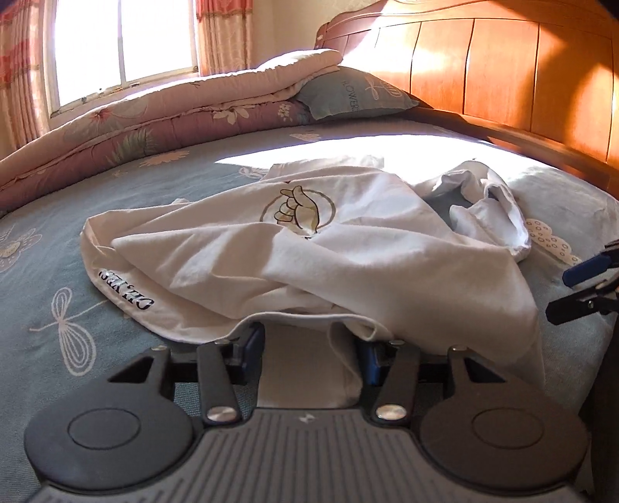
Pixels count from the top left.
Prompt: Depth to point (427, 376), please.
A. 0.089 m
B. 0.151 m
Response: A

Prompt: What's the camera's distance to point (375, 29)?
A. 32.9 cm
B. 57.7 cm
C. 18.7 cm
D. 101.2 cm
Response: D

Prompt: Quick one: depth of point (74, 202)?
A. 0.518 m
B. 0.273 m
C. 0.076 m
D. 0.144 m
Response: A

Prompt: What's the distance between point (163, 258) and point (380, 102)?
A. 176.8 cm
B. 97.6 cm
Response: B

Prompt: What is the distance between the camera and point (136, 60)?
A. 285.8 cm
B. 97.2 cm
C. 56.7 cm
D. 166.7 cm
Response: D

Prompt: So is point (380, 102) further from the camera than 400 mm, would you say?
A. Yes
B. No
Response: A

